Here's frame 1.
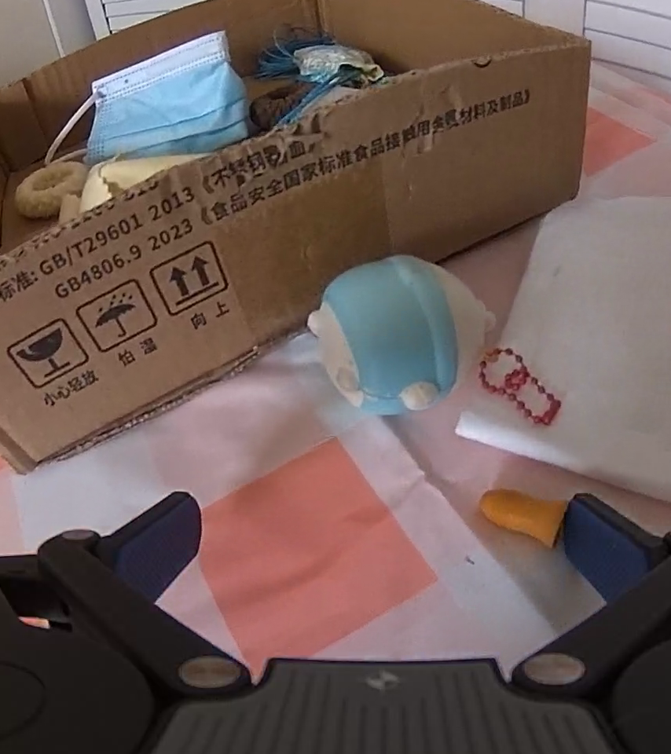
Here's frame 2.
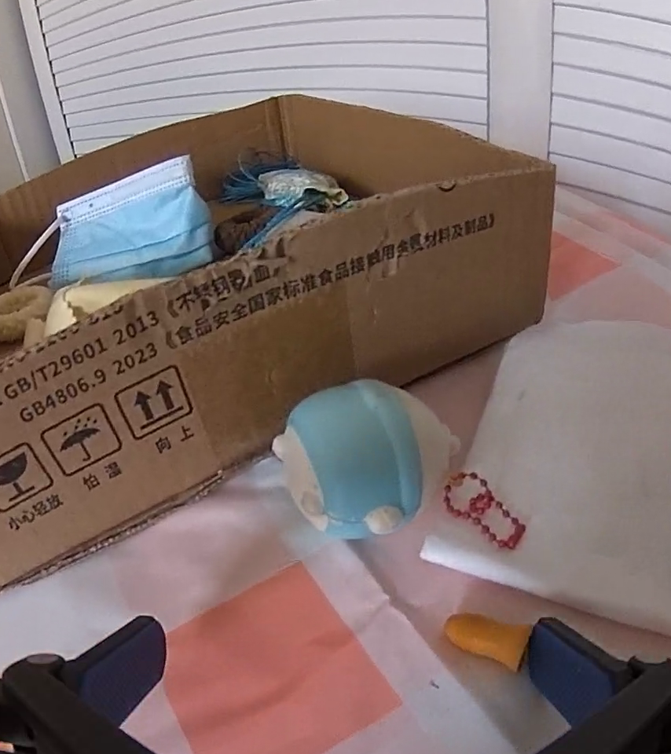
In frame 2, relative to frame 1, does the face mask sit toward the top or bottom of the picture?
Bottom
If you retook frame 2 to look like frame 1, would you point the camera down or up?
Down
